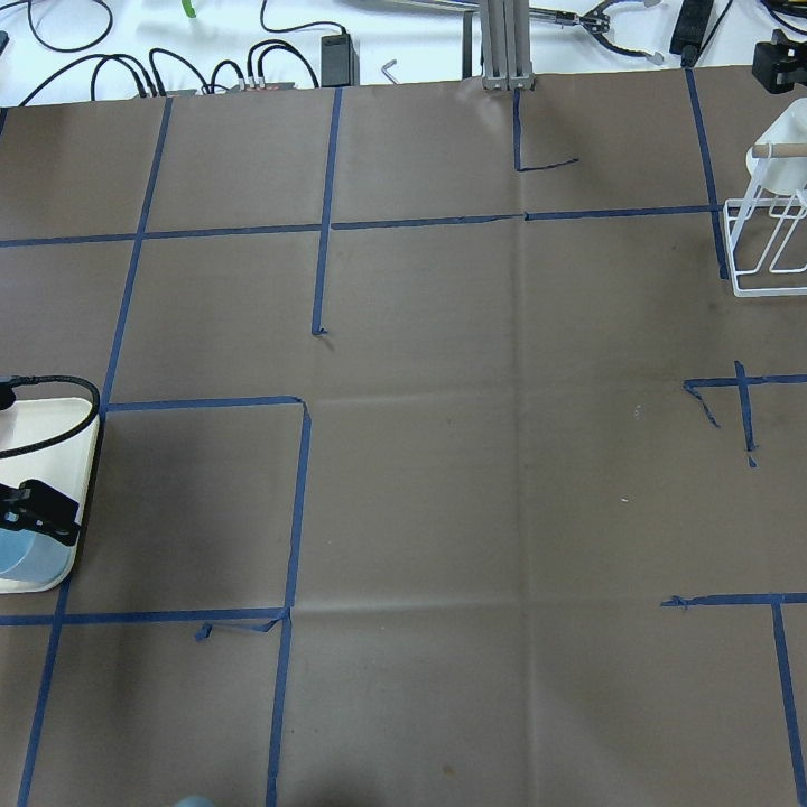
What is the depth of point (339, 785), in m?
0.726
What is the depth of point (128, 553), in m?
0.831
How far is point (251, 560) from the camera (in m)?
0.825
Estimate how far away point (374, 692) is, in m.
0.763
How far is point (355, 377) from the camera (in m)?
0.906
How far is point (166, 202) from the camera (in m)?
1.028
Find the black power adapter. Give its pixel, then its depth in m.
(339, 59), 1.206 m
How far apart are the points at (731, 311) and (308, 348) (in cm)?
49.5
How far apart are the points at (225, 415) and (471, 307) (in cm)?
31.0
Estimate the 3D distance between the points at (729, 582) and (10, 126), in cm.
112.4
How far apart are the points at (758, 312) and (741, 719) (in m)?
0.445
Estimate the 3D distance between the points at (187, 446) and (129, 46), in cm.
77.4
